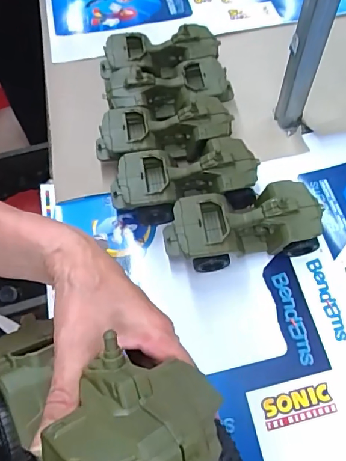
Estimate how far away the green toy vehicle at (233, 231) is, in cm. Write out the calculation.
Opposite edges: (163, 240), (322, 213)
Real size ≈ 20.1 cm
Apparent size = √((322 − 163)² + (240 − 213)²) = 161 px
Focal length ≈ 410 px
Distance from the camera = focal length × real size ÷ apparent size = 410 × 20.1 ÷ 161 = 51.2 cm
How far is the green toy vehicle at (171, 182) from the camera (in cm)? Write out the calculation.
Opposite edges: (110, 193), (257, 168)
Real size ≈ 19.7 cm
Apparent size = √((257 − 110)² + (193 − 168)²) = 149 px
Distance from the camera = focal length × real size ÷ apparent size = 410 × 19.7 ÷ 149 = 54.2 cm
